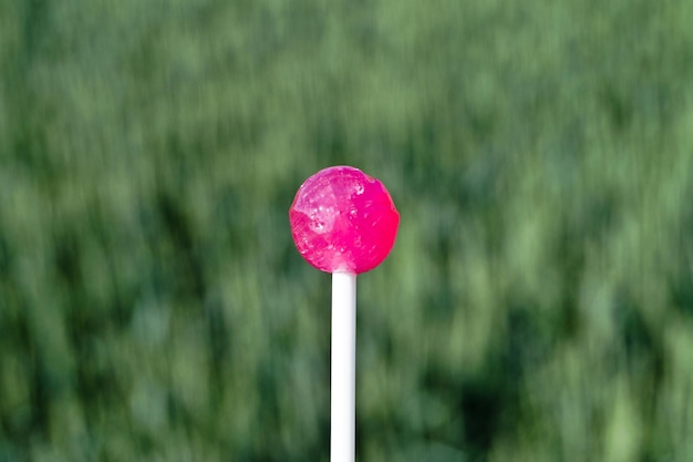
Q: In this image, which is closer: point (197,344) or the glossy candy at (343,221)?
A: The glossy candy at (343,221) is nearer.
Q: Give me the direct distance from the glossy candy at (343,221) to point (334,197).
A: They're about 0.6 cm apart.
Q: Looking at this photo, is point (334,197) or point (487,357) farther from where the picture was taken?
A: point (487,357)
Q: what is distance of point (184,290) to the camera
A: I'd estimate 46.3 cm.
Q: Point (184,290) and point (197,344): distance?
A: Around 1.9 cm.
